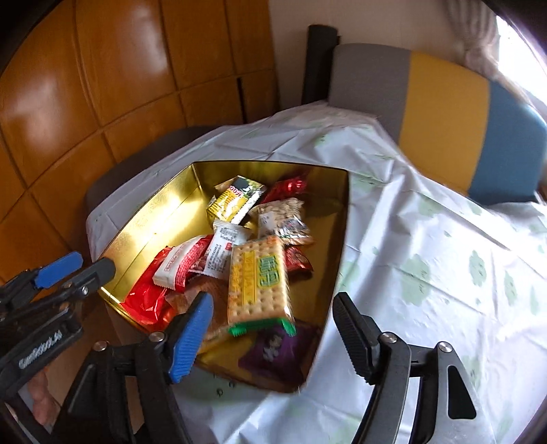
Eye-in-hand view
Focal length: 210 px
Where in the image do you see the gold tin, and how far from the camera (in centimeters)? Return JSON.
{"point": [144, 225], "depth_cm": 27}
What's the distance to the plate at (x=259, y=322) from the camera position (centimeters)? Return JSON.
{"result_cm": null}
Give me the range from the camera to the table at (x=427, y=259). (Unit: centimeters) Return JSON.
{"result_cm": 20}
